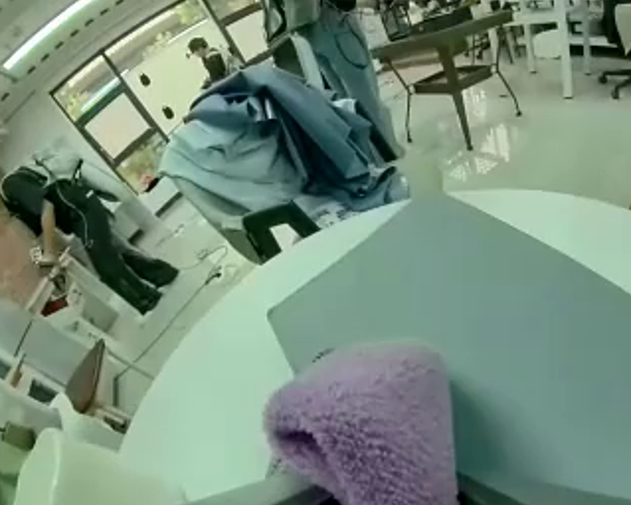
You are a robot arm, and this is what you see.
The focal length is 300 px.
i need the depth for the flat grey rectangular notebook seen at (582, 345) Somewhere near 3.3 inches.
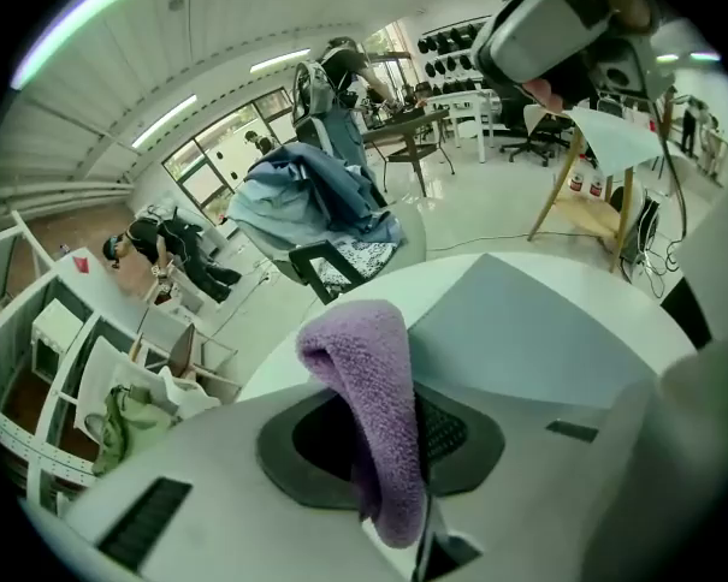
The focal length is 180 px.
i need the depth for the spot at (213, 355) Somewhere near 53.4 inches.
